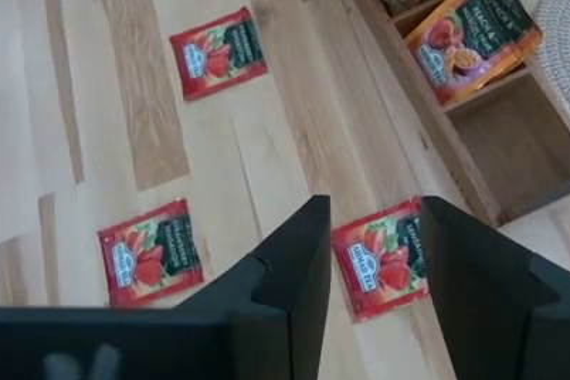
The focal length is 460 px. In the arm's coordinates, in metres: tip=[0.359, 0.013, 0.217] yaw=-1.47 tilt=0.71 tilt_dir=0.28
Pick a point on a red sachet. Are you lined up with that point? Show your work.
Red sachet: pixel (376, 257)
Spot straight below the gripper: (393, 265)
Gap right in the picture ≈ -0.012 m
Gap up in the picture ≈ 0.005 m
Picture right, in the arm's axes = (cos(yaw), sin(yaw)) = (cos(-1.47), sin(-1.47)) = (0.101, -0.995)
Picture up, in the arm's axes = (-sin(yaw), cos(yaw)) = (0.995, 0.101)
Move = gap right · picture right + gap up · picture up = -0.012 · (0.101, -0.995) + 0.005 · (0.995, 0.101) = (0.004, 0.012) m
New position = tip + move = (0.359, 0.013) + (0.004, 0.012) = (0.363, 0.025) m
Length of the move = √(0.004² + 0.012²) = 0.013 m
Lined up (within 0.02 m)? 0.013 < 0.02, so yes
